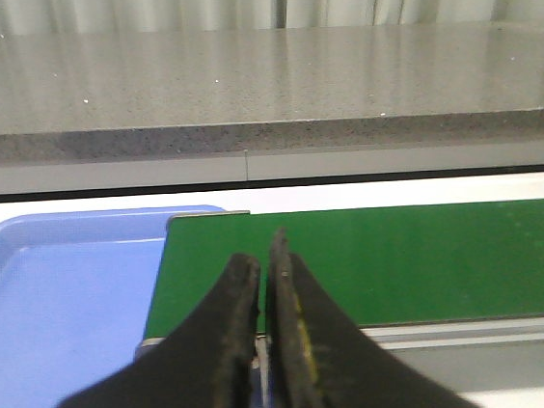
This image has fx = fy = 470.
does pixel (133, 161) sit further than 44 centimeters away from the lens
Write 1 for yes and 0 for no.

1

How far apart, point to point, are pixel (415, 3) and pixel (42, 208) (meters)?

0.939 meters

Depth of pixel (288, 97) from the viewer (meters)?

0.665 meters

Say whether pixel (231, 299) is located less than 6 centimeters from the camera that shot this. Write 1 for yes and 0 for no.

0

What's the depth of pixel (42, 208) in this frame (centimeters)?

59.9 centimeters

